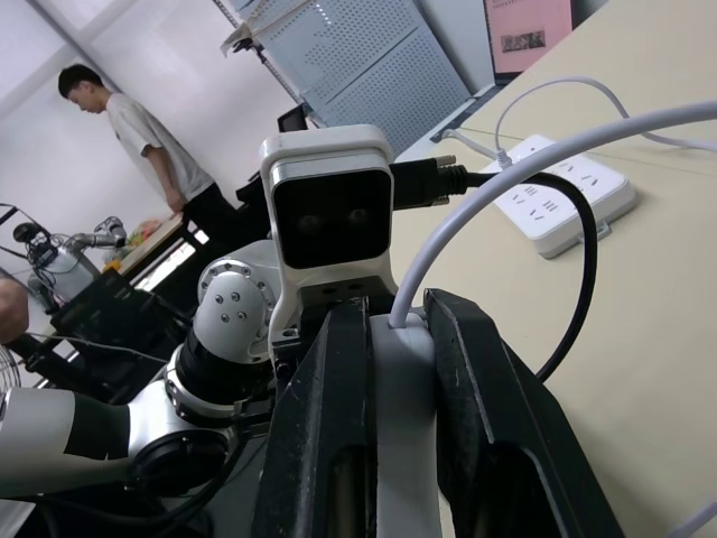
Input: Which one is more distant from the lens: the switch near [403, 438] or the point at [174, 495]? Return JSON.
Output: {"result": "point at [174, 495]"}
Input: Which one is more distant from the lens: the point at [413, 467] or the point at [167, 400]? Return JSON.
Output: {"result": "point at [167, 400]"}
Input: Which one is more distant from the lens: the point at [114, 441] or the point at [577, 315]? Return JSON.
Output: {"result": "point at [114, 441]"}
